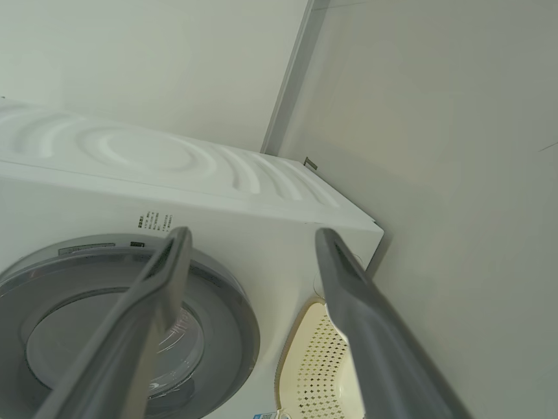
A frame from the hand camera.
The distance between the camera and the point at (367, 114) comes out to 29.3 in.
The distance between the camera and the pale strip seen at (86, 248) comes out to 16.2 in.
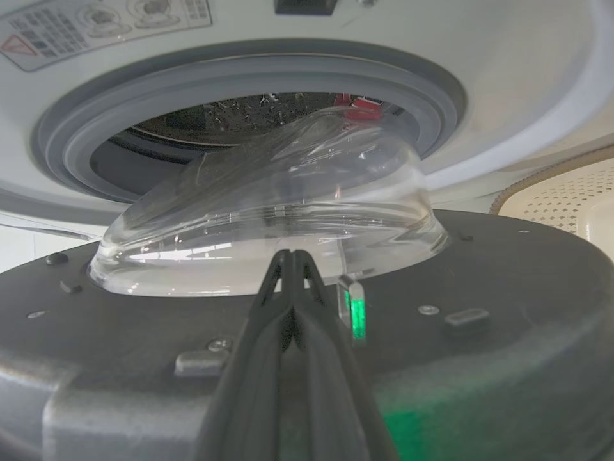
The distance between the camera and the point at (536, 212) comes out to 16.4 in.
The distance between the camera and the washing machine seen at (511, 96) comes out to 7.3 in.
